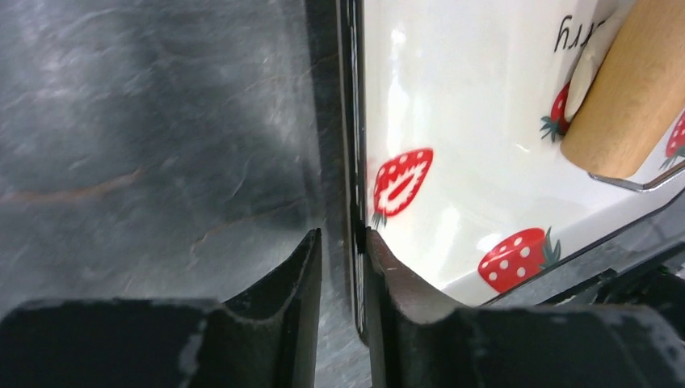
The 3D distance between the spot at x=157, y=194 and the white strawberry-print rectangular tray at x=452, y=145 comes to 13 cm.
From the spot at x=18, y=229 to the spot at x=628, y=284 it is 52 cm.
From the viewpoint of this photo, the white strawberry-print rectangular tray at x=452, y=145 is 17 cm away.
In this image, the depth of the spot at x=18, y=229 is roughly 10 cm.
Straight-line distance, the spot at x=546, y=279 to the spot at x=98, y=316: 34 cm.
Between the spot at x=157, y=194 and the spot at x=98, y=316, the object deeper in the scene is the spot at x=157, y=194.
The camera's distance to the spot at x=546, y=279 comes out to 30 cm.
